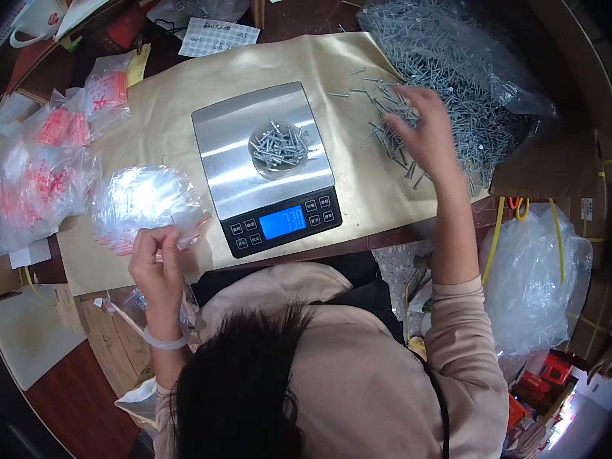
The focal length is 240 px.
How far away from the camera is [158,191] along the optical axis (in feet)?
0.973

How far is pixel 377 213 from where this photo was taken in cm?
35.5

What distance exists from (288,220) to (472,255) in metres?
0.265

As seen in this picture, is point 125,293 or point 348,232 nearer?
point 348,232

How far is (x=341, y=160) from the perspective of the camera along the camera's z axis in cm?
33.9

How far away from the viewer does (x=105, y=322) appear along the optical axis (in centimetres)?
69.6

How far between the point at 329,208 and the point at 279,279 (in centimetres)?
13.3

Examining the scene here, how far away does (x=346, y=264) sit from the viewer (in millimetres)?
406

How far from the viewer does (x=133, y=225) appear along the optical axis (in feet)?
0.953

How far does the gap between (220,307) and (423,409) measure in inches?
12.91

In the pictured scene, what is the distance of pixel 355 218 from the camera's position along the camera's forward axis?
350 mm

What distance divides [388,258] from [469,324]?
0.690m

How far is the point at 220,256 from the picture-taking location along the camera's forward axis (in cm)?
32.6

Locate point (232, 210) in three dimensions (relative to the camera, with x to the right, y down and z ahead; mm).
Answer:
(-93, -23, 288)

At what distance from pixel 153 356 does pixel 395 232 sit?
429 millimetres

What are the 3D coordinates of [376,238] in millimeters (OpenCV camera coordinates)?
(112, 15, 364)

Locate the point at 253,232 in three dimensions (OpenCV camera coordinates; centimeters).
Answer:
(-7.2, 0.4, 31.6)

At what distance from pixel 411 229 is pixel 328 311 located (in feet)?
0.688

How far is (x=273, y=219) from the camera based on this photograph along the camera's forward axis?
320 millimetres

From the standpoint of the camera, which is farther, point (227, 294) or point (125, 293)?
point (125, 293)
